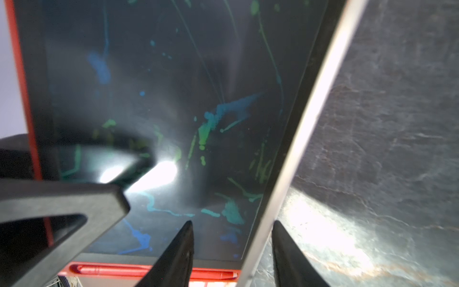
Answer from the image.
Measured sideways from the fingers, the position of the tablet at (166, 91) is 3 centimeters left.
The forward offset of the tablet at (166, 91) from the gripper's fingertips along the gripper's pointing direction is 2 centimeters.
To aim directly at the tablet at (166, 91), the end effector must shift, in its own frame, up.
